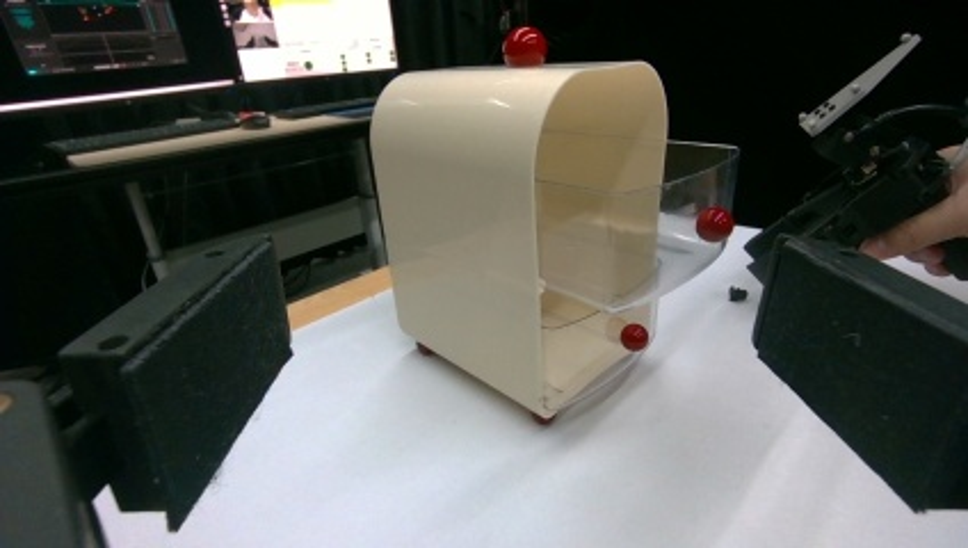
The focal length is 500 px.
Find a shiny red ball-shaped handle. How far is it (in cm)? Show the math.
Position in the image: (526, 44)
Edge pixels: (503, 46), (546, 46)
Span in the image = 546 - 503 = 43 px
Real span ~ 2.6 cm
Distance from the camera = focal length * real span / span in the image = 500 * 2.6 / 43 = 30.2 cm
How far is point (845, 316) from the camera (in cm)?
7.5
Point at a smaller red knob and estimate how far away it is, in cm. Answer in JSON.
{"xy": [633, 336], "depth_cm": 30.4}
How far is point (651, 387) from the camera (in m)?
0.351
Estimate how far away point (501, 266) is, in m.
0.283
